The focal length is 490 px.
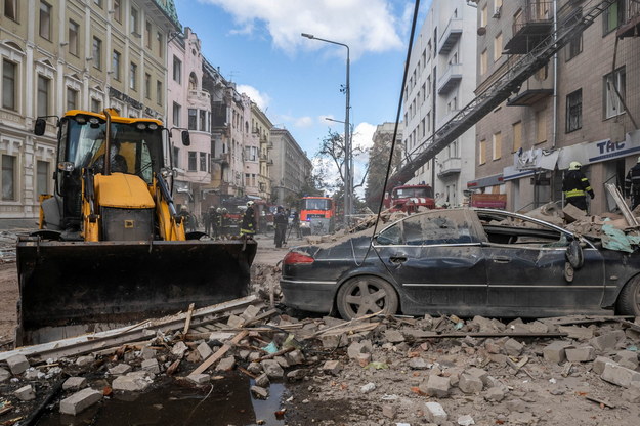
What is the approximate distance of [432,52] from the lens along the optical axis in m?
45.2

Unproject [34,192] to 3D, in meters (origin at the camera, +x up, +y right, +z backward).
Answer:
(0.91, -12.40, -21.11)

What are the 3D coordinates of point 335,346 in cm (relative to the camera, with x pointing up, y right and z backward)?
(-145, 17, -527)

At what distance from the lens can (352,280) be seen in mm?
6168

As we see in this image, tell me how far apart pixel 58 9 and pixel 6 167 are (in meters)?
7.92

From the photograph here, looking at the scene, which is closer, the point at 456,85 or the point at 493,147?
the point at 493,147

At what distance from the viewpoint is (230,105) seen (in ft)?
161

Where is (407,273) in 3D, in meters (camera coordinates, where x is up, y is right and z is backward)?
(-0.76, 1.08, -6.05)

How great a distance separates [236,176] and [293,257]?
4715cm

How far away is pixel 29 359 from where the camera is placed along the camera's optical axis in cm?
473

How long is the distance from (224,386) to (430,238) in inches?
127

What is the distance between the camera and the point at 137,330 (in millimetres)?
5387

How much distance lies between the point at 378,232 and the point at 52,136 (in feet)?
68.5

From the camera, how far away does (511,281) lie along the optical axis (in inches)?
233

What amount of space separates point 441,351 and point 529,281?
1.59 metres

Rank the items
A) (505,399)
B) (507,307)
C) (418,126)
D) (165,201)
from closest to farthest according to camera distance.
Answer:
(505,399), (507,307), (165,201), (418,126)

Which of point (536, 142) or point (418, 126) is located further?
point (418, 126)

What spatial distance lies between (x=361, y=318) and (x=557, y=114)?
58.3ft

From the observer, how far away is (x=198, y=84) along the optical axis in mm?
41625

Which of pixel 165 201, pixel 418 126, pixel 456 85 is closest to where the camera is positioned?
pixel 165 201

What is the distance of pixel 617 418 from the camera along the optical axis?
3.60 metres

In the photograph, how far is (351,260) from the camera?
6168 mm

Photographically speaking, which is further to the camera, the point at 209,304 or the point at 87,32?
the point at 87,32
